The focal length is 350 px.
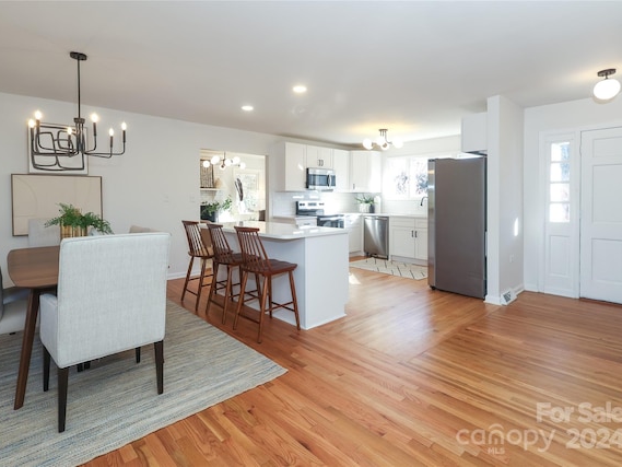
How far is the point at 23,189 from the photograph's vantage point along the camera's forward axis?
3814 millimetres

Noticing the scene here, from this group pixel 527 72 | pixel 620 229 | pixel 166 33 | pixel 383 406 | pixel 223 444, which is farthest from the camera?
pixel 620 229

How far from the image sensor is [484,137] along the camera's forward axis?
163 inches

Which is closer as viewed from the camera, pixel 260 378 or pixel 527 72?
pixel 260 378

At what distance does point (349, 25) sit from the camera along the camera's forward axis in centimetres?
234

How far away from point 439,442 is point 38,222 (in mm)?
3938

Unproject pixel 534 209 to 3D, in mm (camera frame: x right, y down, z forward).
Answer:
(2870, -311, 4604)

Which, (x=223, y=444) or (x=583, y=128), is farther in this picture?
(x=583, y=128)

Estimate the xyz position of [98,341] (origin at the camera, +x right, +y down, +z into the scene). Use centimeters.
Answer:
(-115, 59, 185)

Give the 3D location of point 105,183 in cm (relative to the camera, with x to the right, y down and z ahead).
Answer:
(-264, -64, 439)

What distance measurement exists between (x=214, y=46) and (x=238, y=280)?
2.47 metres

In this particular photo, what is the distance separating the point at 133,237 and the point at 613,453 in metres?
2.60

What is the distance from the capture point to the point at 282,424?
187 centimetres

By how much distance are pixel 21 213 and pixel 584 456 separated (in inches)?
203

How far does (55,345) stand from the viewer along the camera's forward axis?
1771mm

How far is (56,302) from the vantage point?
184 centimetres

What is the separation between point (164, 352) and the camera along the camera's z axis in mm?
2709

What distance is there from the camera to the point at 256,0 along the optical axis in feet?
6.66

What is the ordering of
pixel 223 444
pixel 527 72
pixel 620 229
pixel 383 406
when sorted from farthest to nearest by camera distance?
pixel 620 229
pixel 527 72
pixel 383 406
pixel 223 444

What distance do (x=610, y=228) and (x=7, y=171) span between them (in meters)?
6.80

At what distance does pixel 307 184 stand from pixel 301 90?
2.77m

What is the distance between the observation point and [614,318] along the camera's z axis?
359cm

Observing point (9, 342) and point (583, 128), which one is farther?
point (583, 128)
